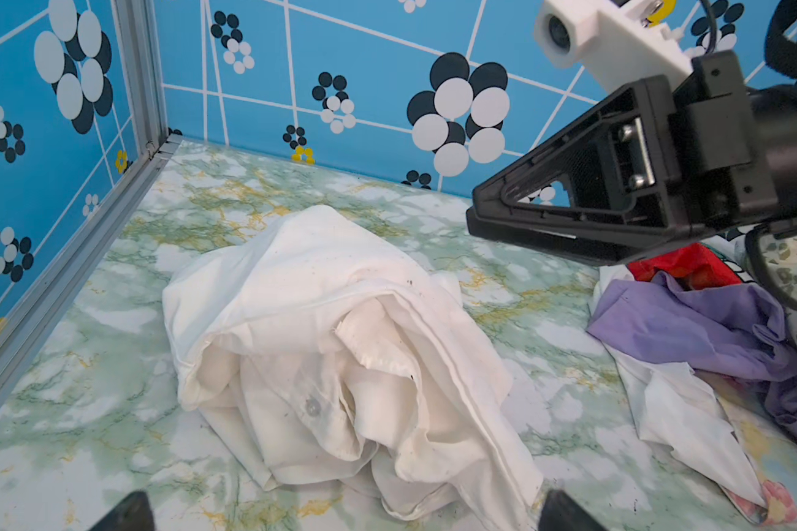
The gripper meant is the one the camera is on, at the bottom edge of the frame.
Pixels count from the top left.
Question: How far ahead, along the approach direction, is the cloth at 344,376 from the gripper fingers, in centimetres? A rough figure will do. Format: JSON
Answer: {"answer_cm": 15}

